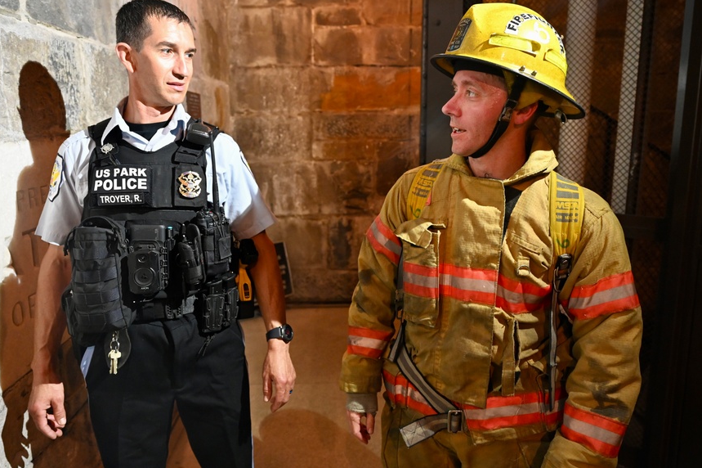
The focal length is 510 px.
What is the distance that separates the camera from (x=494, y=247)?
140 cm

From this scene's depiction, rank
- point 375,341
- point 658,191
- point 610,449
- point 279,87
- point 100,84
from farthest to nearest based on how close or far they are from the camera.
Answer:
point 279,87, point 658,191, point 100,84, point 375,341, point 610,449

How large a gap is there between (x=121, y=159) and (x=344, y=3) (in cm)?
339

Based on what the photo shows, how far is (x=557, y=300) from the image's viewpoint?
1.43 metres

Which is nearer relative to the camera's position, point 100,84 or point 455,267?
point 455,267

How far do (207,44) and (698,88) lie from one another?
3.17 m

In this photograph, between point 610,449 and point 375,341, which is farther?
point 375,341

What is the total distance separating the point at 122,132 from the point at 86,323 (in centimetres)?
59

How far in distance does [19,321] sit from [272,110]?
324cm

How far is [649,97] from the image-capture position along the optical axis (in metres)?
2.35

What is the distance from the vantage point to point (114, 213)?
1.55 metres

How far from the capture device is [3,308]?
1.60 m

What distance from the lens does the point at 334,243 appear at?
480cm

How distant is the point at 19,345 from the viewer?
1680 millimetres

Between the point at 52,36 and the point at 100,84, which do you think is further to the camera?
the point at 100,84

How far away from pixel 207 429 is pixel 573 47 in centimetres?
241

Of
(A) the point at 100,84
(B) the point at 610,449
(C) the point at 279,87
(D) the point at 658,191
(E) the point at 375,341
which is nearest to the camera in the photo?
(B) the point at 610,449

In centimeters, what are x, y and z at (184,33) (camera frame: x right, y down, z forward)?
(-52, -63, 158)

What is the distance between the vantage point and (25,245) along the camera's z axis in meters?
1.71

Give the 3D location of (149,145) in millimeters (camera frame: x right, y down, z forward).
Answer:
(-630, -278, 1584)

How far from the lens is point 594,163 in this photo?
8.67ft

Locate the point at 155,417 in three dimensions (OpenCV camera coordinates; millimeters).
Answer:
(-642, 602, 1675)

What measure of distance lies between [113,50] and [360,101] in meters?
2.58
